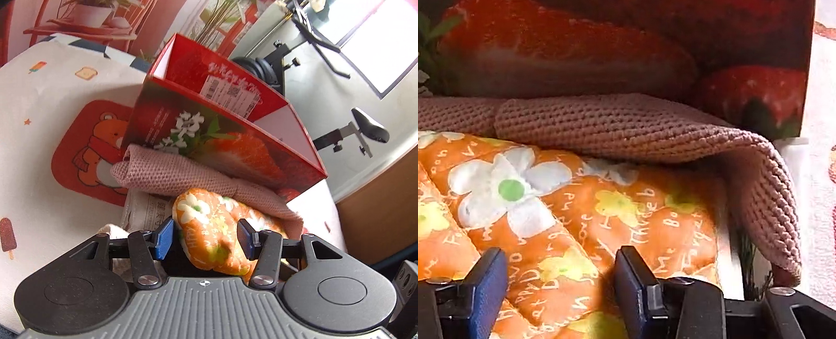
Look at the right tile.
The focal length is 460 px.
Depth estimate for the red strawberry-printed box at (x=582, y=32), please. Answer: 0.236 m
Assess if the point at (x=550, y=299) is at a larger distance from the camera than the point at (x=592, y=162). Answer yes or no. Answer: no
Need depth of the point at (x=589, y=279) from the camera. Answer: 0.142 m
